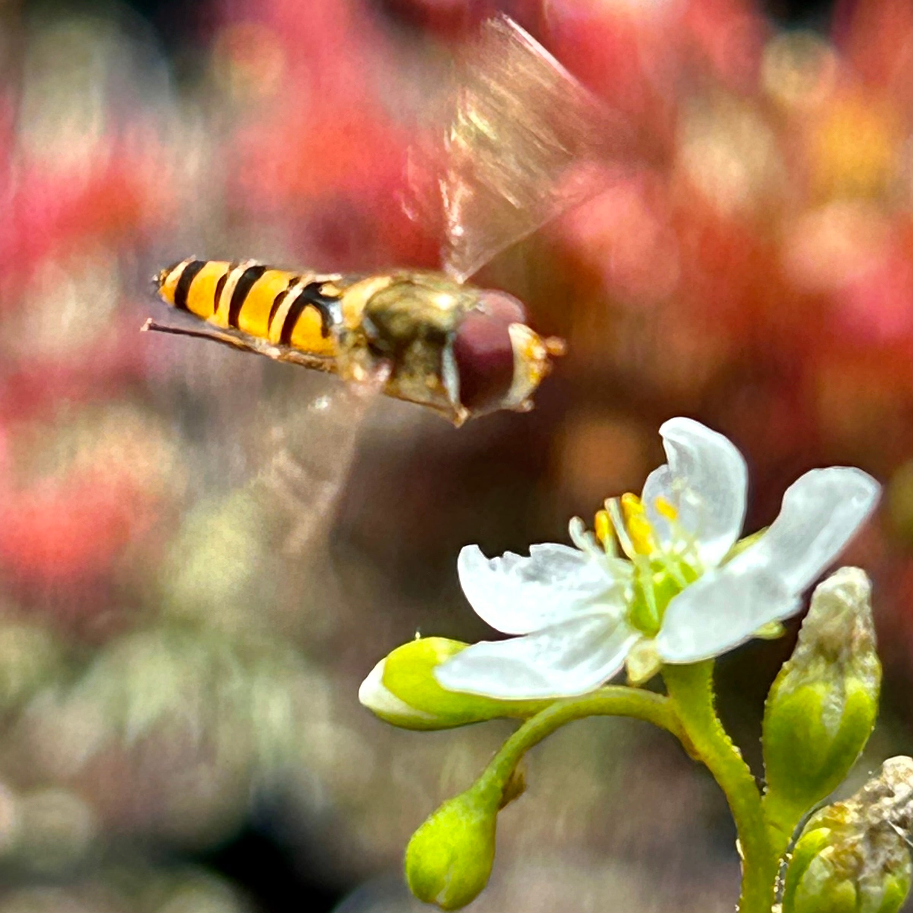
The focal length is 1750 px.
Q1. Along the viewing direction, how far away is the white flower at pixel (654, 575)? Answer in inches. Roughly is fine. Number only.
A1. 2

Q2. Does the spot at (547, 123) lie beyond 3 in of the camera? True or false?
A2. False.

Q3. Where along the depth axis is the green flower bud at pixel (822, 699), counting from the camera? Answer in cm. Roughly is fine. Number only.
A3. 4

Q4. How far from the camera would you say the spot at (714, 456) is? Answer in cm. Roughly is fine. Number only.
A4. 5

